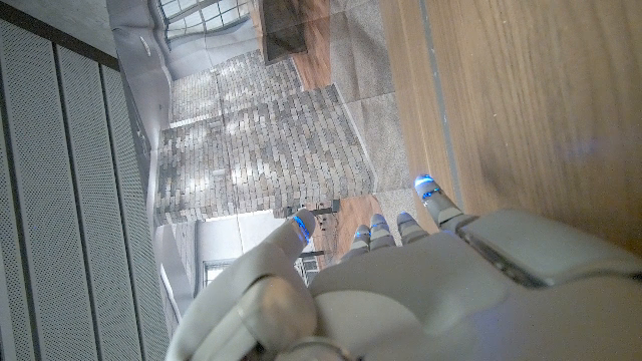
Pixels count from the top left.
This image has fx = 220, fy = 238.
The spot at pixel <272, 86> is 12.0in above the table.
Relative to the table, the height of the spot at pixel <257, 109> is 14.3in.
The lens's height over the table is 3.7in.
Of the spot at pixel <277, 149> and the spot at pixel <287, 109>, the spot at pixel <287, 109> is lower.
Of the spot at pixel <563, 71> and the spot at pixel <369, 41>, the spot at pixel <563, 71> is lower.
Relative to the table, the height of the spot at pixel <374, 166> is 2.8in.
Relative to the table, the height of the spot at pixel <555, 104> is 0.0in.
